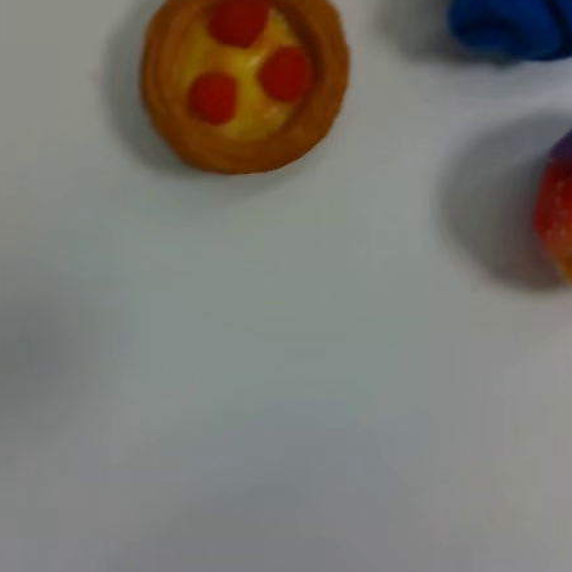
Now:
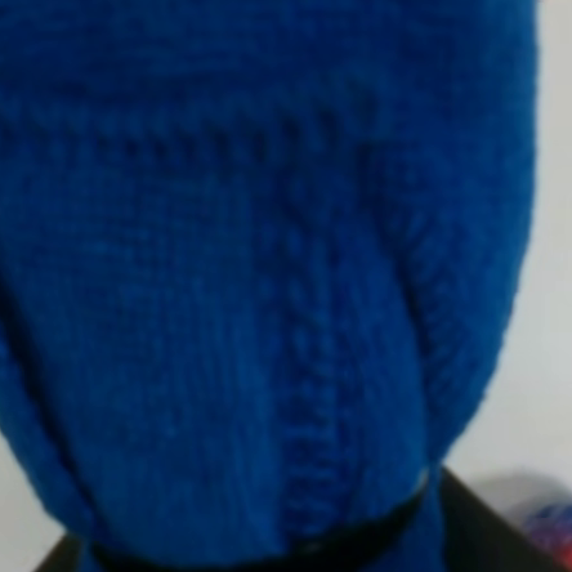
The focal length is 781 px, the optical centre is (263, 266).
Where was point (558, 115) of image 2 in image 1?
out of view
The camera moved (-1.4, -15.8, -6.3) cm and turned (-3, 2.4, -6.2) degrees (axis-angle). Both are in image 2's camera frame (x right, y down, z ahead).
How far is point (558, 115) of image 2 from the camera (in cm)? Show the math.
Match in image 1: out of view, so can't triangulate
Depth: about 35.9 cm
